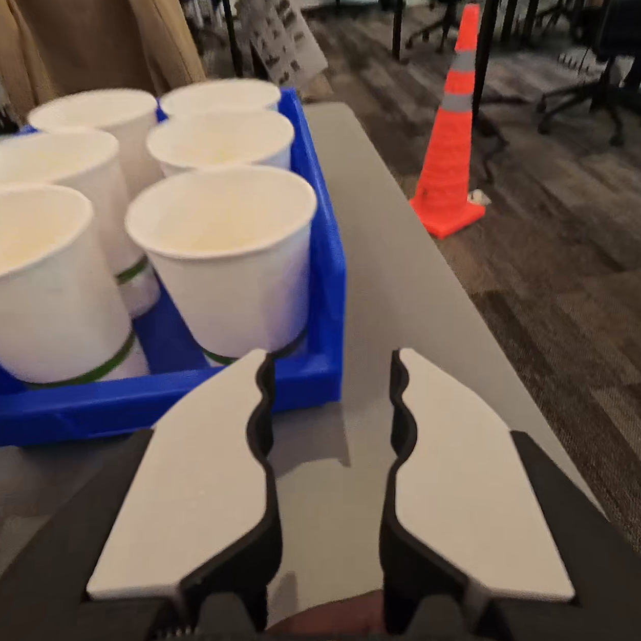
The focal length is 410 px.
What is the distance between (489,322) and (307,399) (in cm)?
128.4

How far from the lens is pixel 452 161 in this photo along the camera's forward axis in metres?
1.705

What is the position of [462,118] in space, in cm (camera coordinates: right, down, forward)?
(52.6, -72.4, 163.9)

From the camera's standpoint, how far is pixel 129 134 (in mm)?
324

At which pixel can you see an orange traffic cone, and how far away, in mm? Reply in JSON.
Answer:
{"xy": [455, 127], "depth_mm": 1651}

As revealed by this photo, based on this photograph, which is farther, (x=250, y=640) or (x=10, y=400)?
(x=10, y=400)

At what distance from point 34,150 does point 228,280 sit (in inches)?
7.39

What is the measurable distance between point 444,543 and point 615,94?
3.362 m

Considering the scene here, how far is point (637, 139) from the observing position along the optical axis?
2.419m

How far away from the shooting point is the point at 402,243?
0.389m

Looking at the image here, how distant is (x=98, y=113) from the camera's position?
333 mm

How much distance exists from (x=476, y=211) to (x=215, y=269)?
1.861 metres

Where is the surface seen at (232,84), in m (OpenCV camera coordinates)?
(-0.071, -0.188, 0.375)

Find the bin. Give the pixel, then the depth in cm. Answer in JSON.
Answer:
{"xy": [328, 272], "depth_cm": 19.2}

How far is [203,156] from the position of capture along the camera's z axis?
26.0cm

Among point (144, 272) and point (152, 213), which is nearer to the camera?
point (152, 213)

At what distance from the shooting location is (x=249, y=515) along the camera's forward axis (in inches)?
2.70

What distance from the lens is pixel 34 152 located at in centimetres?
27.9
